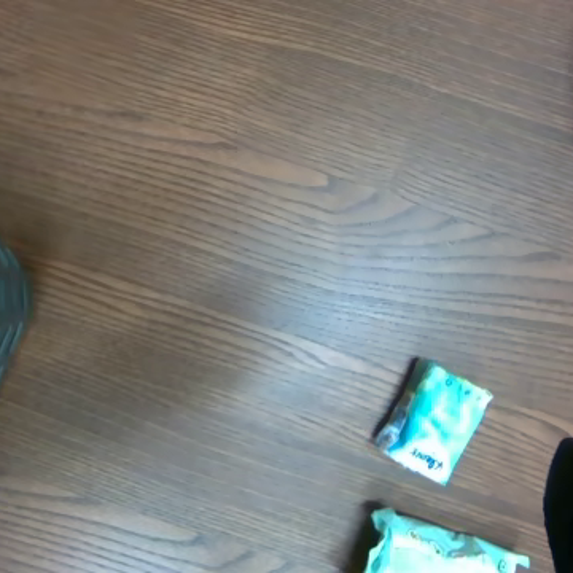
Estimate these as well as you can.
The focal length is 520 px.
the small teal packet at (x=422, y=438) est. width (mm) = 53
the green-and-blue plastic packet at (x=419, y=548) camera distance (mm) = 351
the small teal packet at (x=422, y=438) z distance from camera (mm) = 355
